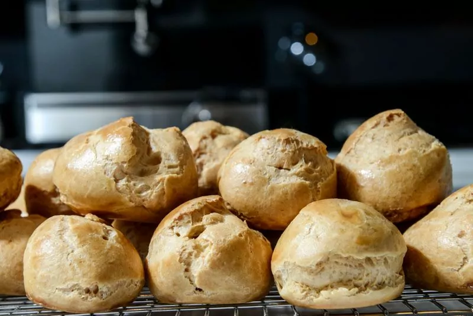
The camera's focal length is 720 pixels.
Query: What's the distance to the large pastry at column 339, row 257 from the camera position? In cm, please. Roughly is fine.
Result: About 34 cm from the camera.
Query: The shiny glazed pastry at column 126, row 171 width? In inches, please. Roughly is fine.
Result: About 3 in.
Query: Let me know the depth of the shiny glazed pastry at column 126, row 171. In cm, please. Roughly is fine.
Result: About 36 cm.
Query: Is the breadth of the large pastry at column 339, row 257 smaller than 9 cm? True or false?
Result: true
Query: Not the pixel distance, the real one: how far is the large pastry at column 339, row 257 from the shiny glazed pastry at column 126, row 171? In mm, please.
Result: Approximately 113 mm.
